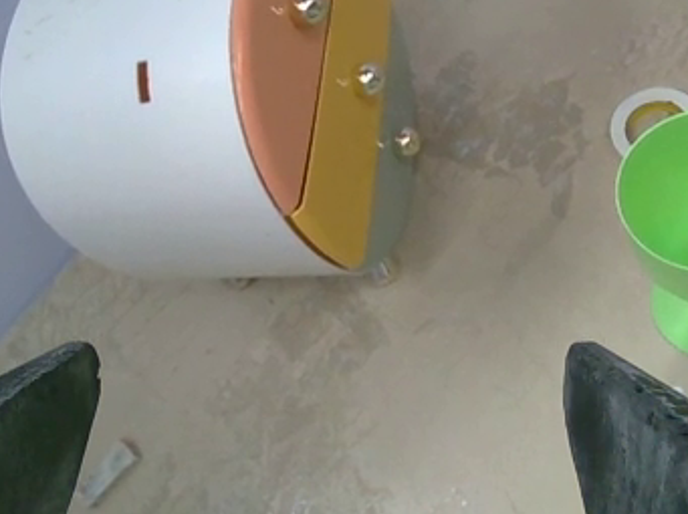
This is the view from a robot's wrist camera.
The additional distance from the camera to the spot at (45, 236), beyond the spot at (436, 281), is 0.143 meters.
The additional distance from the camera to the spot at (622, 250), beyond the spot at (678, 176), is 0.128 meters.
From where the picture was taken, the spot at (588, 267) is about 0.528 meters away.
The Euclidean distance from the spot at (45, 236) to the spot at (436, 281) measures 0.367 meters.
